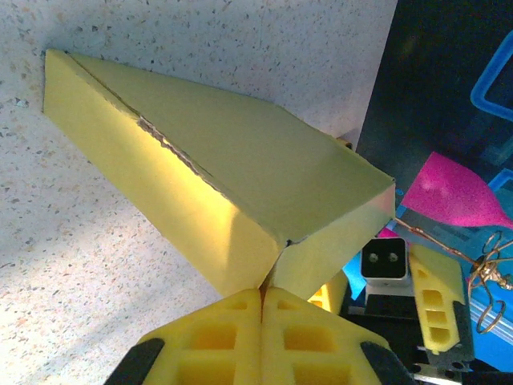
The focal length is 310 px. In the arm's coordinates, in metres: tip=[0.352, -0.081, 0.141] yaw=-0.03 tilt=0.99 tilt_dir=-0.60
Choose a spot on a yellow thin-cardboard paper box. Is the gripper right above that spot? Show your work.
Yellow thin-cardboard paper box: at (253, 192)
Going straight down, the gripper lands at: (216, 271)
Error right in the image ≈ 0.026 m
Error up in the image ≈ 0.010 m
Image right, in the arm's axes = (cos(yaw), sin(yaw)) = (cos(-0.03), sin(-0.03)) = (1.000, -0.030)
Image up, in the arm's axes = (-sin(yaw), cos(yaw)) = (0.030, 1.000)
Move = error right * image right + error up * image up = 0.026 * (1.000, -0.030) + 0.010 * (0.030, 1.000) = (0.026, 0.009) m
Target = tip + move = (0.352, -0.081) + (0.026, 0.009) = (0.378, -0.072) m
Distance to move = sqrt(0.026^2 + 0.009^2) = 0.028 m
Lined up (within 0.02 m)? 0.028 >= 0.02, so no
